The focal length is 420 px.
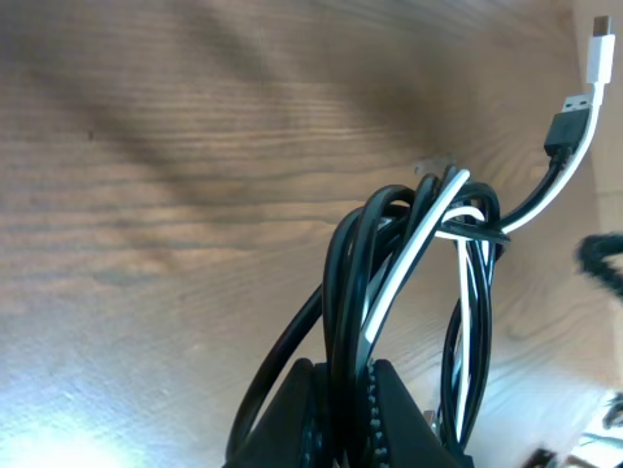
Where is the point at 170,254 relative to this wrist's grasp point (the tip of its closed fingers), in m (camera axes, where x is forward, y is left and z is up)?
(0.190, 0.099, 0.021)

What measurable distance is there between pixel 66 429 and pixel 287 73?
28.7 centimetres

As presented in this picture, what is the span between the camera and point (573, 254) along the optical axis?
2.263 ft

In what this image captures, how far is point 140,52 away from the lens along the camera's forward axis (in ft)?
0.918

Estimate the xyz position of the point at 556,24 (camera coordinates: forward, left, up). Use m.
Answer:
(0.699, -0.427, 0.367)

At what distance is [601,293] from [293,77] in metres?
0.754

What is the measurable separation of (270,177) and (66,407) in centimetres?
19.7

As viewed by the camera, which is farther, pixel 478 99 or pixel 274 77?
pixel 478 99

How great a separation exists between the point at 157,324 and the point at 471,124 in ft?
1.402

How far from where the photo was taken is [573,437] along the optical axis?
657 mm

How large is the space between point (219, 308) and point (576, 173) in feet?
2.299

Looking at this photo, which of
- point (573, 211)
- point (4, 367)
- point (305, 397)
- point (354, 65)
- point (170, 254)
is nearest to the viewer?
point (305, 397)

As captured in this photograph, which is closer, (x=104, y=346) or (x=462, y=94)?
(x=104, y=346)

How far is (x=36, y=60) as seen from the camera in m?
0.246

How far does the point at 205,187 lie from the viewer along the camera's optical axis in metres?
0.302

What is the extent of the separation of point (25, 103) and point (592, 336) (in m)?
0.872

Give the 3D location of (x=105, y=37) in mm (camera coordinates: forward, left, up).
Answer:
(268, 126, 121)

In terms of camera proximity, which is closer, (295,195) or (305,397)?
(305,397)

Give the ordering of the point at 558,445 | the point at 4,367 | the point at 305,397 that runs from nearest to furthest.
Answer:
the point at 305,397
the point at 4,367
the point at 558,445

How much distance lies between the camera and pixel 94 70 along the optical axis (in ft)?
0.864

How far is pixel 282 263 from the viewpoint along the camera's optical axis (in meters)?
0.337

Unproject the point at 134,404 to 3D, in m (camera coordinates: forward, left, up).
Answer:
(0.267, 0.108, -0.105)

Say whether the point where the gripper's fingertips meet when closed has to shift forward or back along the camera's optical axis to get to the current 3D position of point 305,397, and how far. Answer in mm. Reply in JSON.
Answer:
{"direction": "back", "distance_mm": 20}

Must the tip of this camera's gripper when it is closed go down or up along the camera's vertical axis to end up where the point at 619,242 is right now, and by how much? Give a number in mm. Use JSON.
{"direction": "up", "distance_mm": 29}

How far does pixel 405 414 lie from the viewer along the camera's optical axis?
67 mm

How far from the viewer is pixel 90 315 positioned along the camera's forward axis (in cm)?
25.5

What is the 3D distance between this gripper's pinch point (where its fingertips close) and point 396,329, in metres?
0.332
